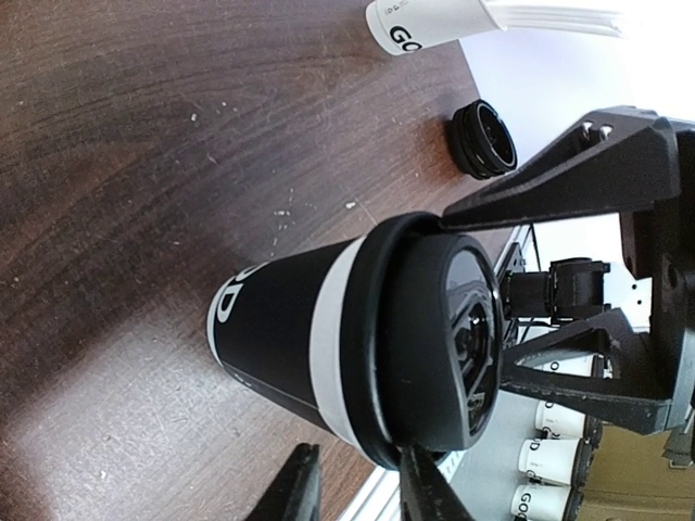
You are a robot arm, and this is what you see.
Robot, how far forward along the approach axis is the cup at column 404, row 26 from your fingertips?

271mm

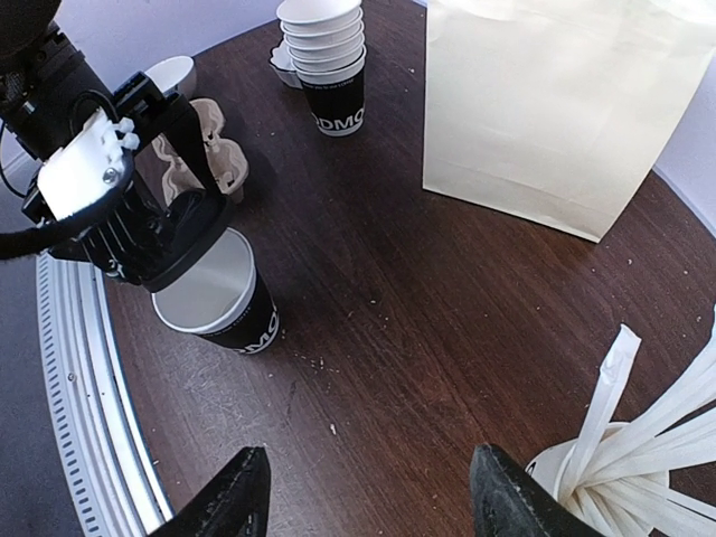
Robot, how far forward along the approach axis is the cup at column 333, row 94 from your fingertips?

385mm

